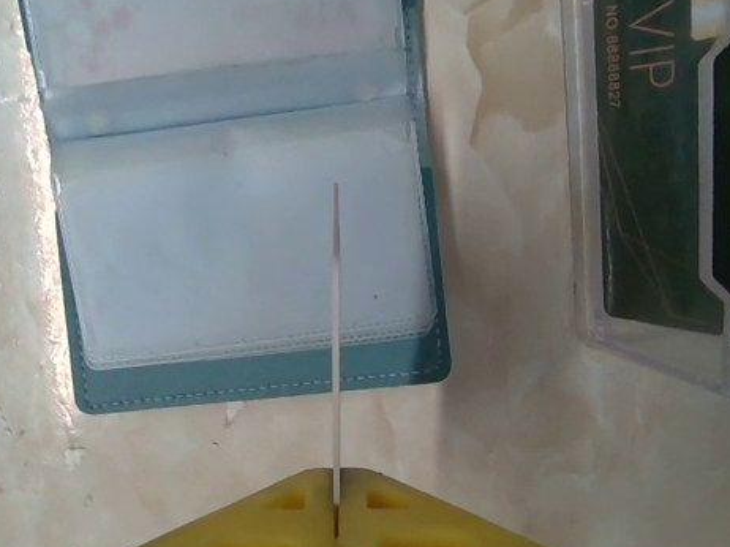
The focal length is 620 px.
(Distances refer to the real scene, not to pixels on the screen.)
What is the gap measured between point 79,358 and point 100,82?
74mm

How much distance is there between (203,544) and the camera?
0.226 ft

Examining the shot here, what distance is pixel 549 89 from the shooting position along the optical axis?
0.172 meters

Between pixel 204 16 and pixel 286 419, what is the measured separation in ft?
0.386

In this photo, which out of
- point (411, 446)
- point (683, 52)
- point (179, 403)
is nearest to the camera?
point (683, 52)

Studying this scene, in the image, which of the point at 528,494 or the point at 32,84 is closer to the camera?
the point at 32,84

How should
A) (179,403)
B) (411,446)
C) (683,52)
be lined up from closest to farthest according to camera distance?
(683,52) → (179,403) → (411,446)

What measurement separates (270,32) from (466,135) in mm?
60

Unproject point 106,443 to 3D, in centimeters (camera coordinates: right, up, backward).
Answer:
(-8.1, -5.3, -19.2)

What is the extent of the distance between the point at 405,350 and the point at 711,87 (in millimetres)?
96

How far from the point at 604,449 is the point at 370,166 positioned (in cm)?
11.7

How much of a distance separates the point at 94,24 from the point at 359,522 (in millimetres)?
141

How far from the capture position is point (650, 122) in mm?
158

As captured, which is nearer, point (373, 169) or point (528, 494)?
point (373, 169)

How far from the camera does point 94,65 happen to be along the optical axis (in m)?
0.157

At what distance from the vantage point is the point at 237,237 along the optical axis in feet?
0.530

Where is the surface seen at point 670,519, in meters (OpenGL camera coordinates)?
(0.098, -0.079, -0.204)

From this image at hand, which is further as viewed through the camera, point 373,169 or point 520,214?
point 520,214

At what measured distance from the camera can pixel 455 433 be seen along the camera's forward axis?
0.195 m

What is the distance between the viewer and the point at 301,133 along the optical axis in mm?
159

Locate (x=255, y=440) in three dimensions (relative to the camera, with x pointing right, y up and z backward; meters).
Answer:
(-0.034, -0.052, -0.193)

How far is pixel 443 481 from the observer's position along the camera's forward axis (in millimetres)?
198

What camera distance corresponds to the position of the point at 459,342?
188 millimetres
